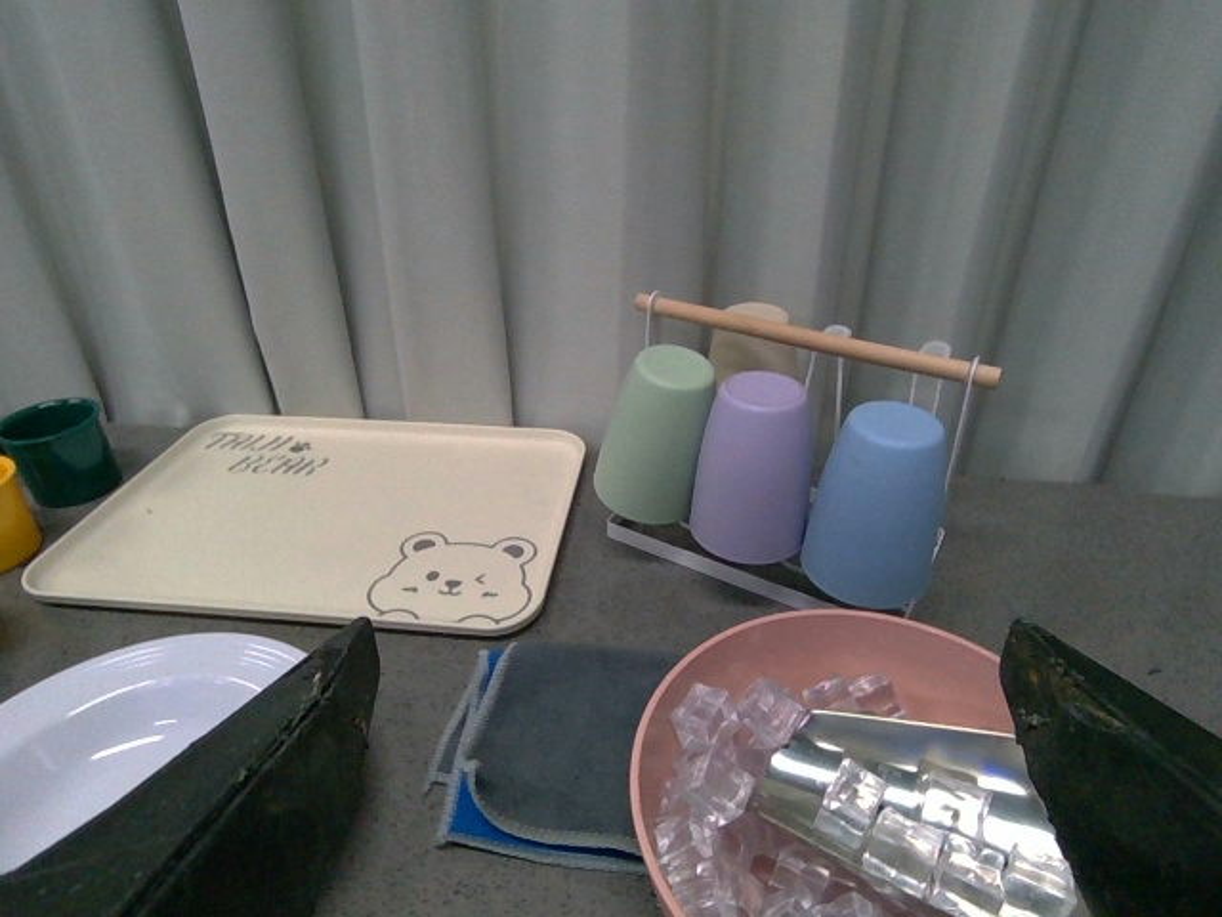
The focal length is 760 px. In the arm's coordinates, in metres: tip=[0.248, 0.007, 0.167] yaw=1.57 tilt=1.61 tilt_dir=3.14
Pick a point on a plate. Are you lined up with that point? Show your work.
Plate: at (115, 736)
Spot straight below the gripper: below the picture
Offset right in the picture ≈ -0.290 m
Offset up in the picture ≈ 0.221 m
Picture right, in the arm's axes = (cos(yaw), sin(yaw)) = (cos(1.57), sin(1.57)) = (0.001, 1.000)
Picture up, in the arm's axes = (-sin(yaw), cos(yaw)) = (-1.000, 0.001)
Move = offset right · picture right + offset up · picture up = -0.290 · (0.001, 1.000) + 0.221 · (-1.000, 0.001) = (-0.221, -0.290) m
New position = tip + move = (0.248, 0.007) + (-0.221, -0.290) = (0.027, -0.283) m
Length of the move = √((-0.221)² + (-0.290)²) = 0.365 m
Lined up (within 0.02 m)? 0.365 ≥ 0.02, so no
